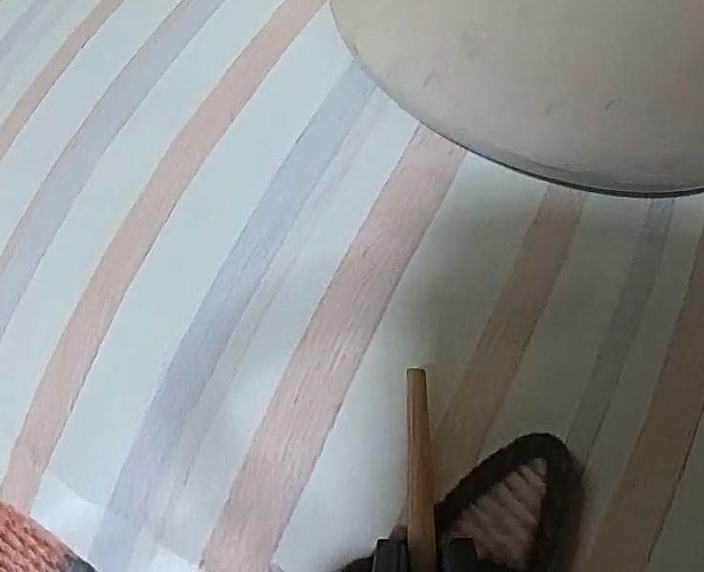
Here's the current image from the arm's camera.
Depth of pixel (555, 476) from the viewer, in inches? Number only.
5.9
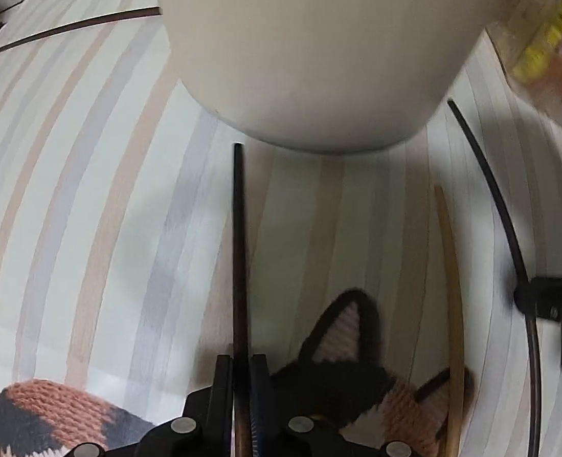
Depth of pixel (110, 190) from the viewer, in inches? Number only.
5.8
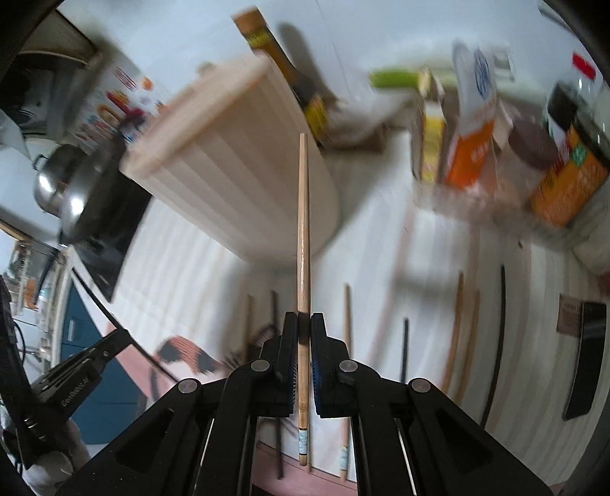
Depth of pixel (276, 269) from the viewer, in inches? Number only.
11.8
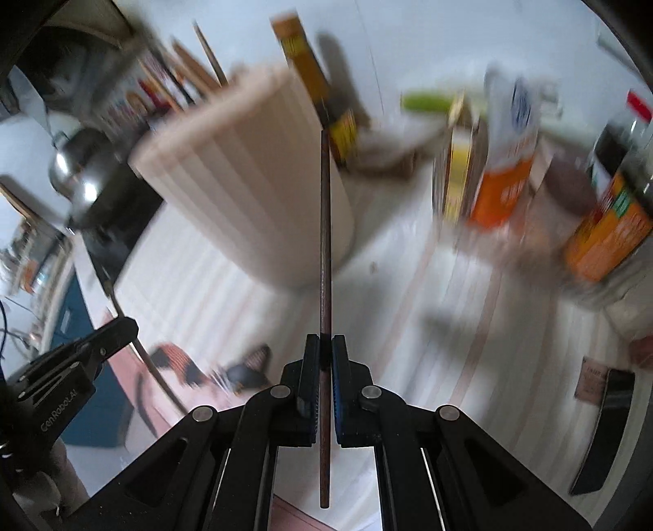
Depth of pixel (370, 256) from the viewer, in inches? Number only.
11.5
